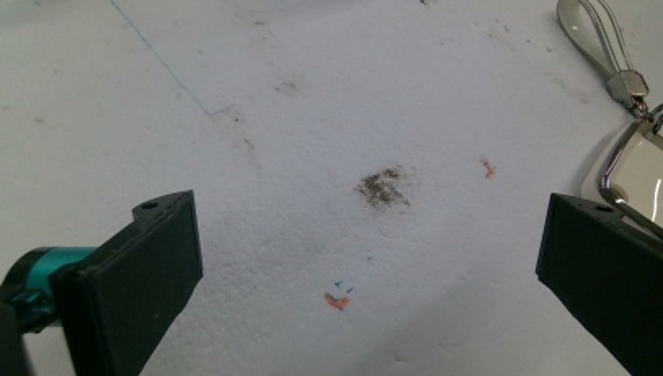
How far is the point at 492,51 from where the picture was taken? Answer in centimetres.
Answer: approx. 22.1 centimetres
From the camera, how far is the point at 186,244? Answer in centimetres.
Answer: approx. 8.7 centimetres
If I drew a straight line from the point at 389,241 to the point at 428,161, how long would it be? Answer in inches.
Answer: approx. 1.9 inches
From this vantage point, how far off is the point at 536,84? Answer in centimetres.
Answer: approx. 20.9 centimetres
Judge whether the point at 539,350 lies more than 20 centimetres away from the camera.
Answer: no
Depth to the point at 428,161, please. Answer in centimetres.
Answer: approx. 16.9 centimetres
